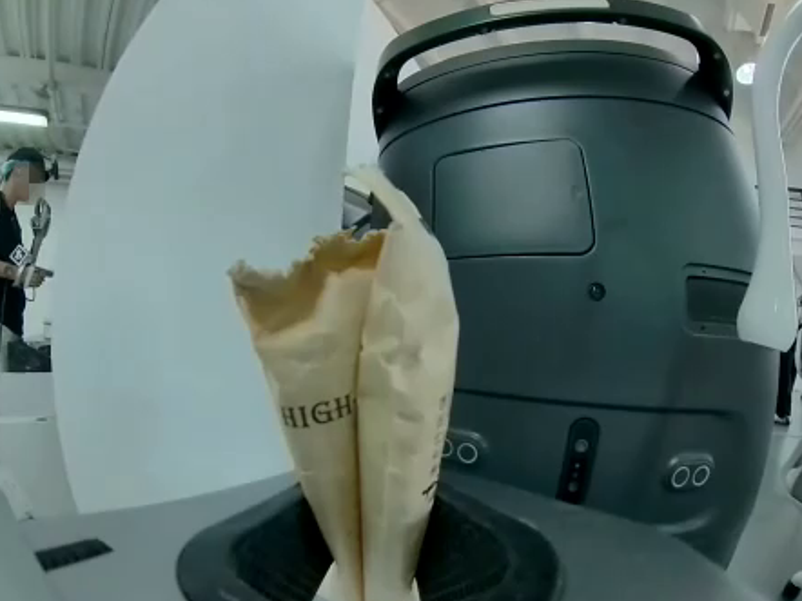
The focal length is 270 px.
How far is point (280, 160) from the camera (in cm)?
22.8
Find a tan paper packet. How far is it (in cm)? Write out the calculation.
Pixel: (412, 318)
Edge pixels: (357, 389), (451, 388)
Size in pixels = sqrt((451 - 357)^2 + (389 - 388)^2) = 94 px
Actual size: about 2.2 cm
Depth = focal length * actual size / size in pixels = 270 * 2.2 / 94 = 6.3 cm
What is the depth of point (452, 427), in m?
0.26
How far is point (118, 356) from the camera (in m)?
0.15
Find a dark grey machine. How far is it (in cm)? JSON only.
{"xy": [577, 180], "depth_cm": 20.2}
